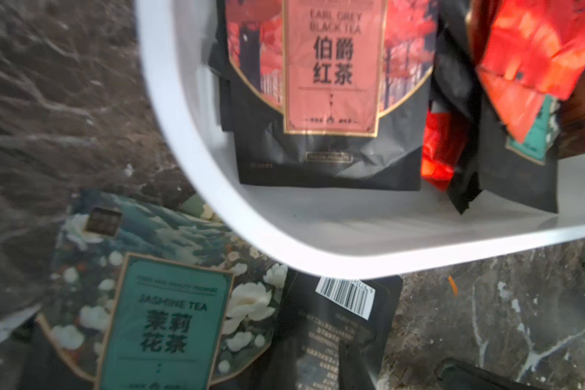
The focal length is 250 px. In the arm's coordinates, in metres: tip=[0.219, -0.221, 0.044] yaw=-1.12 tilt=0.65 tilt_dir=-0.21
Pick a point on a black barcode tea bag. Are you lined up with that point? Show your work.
Black barcode tea bag: at (345, 300)
Where the gripper would land if lowered straight down: (303, 330)
Offset right in the image ≈ 0.024 m
Offset up in the image ≈ 0.009 m
Image right, in the arm's axes = (cos(yaw), sin(yaw)) = (cos(-1.12), sin(-1.12)) = (0.436, -0.900)
Image up, in the arm's axes = (-sin(yaw), cos(yaw)) = (0.900, 0.436)
Move = offset right × image right + offset up × image up = 0.024 × (0.436, -0.900) + 0.009 × (0.900, 0.436) = (0.019, -0.018) m
New position = tip + move = (0.219, -0.221) + (0.019, -0.018) = (0.238, -0.239) m
Length of the move = √(0.019² + (-0.018)²) = 0.026 m
Lined up (within 0.02 m)? 0.026 ≥ 0.02, so no
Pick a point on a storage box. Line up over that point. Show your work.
Storage box: at (359, 259)
Where the gripper would land if lowered straight down: (303, 330)
Offset right in the image ≈ -0.005 m (as if seen from straight overhead; perspective puts the point's pixel right of the landing spot)
Offset up in the image ≈ 0.039 m
Image right, in the arm's axes = (cos(yaw), sin(yaw)) = (cos(-1.12), sin(-1.12)) = (0.436, -0.900)
Image up, in the arm's axes = (-sin(yaw), cos(yaw)) = (0.900, 0.436)
Move = offset right × image right + offset up × image up = -0.005 × (0.436, -0.900) + 0.039 × (0.900, 0.436) = (0.033, 0.022) m
New position = tip + move = (0.219, -0.221) + (0.033, 0.022) = (0.252, -0.199) m
Length of the move = √(0.033² + 0.022²) = 0.040 m
Lined up already (within 0.02 m)? 0.040 ≥ 0.02, so no
